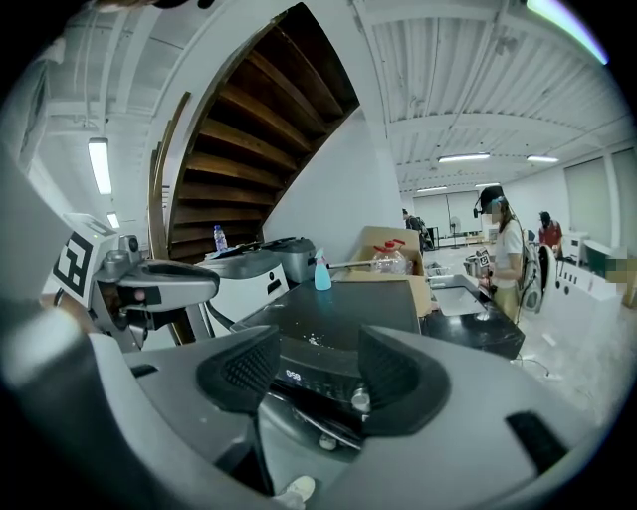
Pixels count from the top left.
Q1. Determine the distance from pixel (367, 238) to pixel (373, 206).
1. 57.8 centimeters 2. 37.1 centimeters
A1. 2

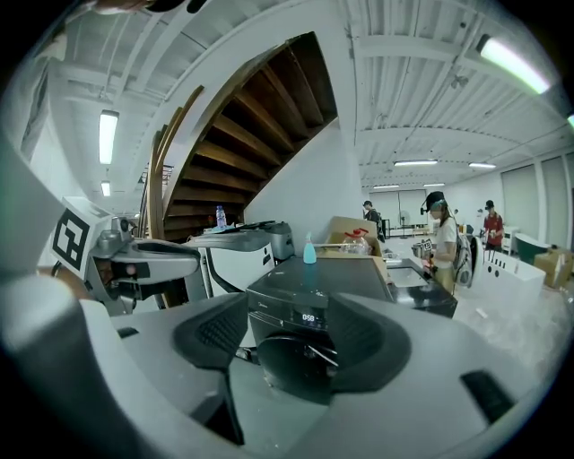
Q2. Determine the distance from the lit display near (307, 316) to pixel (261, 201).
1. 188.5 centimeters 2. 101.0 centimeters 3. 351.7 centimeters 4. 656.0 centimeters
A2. 1

